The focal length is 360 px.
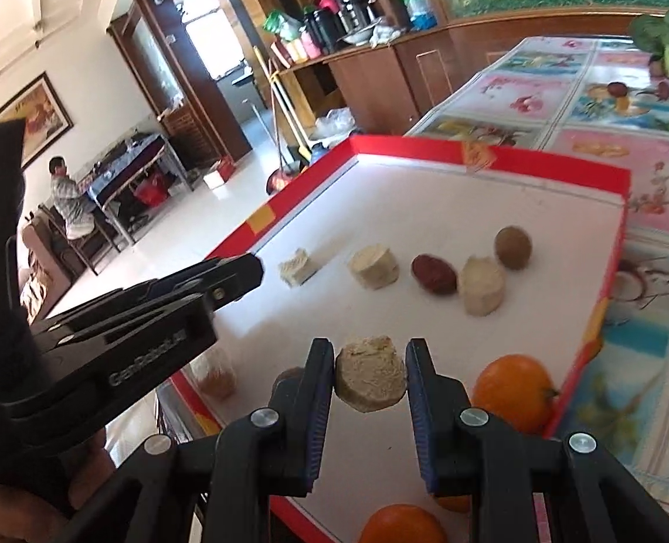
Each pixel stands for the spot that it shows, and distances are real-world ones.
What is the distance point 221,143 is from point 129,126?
1755mm

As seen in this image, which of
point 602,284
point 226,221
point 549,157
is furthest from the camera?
point 226,221

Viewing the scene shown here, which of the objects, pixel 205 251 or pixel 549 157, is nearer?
pixel 549 157

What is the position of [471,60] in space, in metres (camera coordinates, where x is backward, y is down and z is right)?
(-1.213, -0.860, 0.543)

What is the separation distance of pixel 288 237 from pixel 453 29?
136.4 cm

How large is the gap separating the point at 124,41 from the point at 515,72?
16.410 ft

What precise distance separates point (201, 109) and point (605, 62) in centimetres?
361.2

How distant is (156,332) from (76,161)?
16.307 ft

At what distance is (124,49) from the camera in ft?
11.29

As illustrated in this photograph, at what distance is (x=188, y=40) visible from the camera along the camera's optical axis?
2.85m

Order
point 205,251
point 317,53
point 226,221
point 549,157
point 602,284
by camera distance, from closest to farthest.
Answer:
point 602,284
point 549,157
point 317,53
point 205,251
point 226,221

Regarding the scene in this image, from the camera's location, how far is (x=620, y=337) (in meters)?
0.13

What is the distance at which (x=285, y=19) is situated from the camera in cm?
156.7

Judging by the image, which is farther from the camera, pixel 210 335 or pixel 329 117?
pixel 329 117

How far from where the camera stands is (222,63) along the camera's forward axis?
4166mm

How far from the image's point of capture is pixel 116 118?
379.0 cm

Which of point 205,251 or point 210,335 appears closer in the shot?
point 210,335

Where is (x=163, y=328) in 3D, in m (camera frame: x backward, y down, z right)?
(-0.107, 0.019, -0.056)

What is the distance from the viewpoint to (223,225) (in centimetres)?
242.2

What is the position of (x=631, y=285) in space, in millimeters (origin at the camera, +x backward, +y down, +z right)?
(-146, 10, 159)

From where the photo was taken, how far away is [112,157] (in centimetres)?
331.9

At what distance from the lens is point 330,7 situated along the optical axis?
4.929ft

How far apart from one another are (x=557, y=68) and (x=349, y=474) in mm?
543
